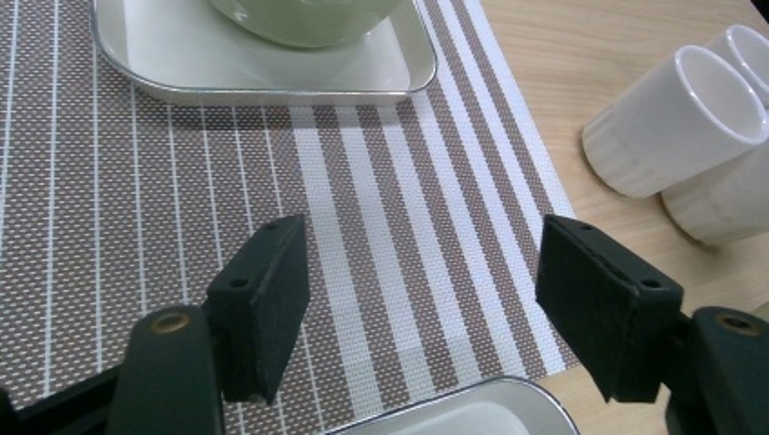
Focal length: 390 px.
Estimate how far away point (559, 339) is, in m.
0.187
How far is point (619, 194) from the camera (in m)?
0.246
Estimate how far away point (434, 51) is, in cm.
20.7
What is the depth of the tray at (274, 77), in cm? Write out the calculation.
Physical size ≈ 14.8 cm
Edge pixels: (102, 52), (432, 52)
Size in pixels = 432 − 102 = 330 px
Distance = focal length × physical size / size in pixels = 390 × 14.8 / 330 = 17.5 cm
